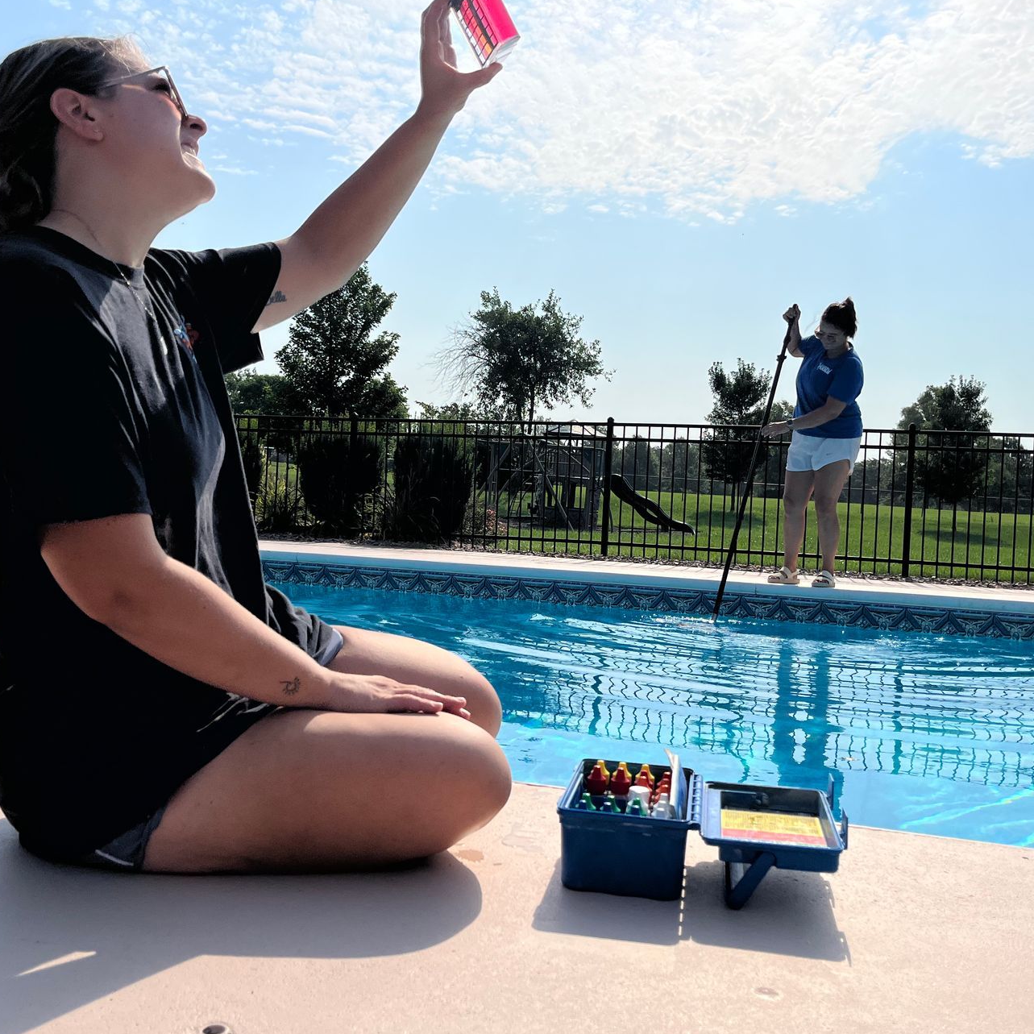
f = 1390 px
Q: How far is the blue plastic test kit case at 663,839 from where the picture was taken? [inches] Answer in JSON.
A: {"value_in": 60.1}
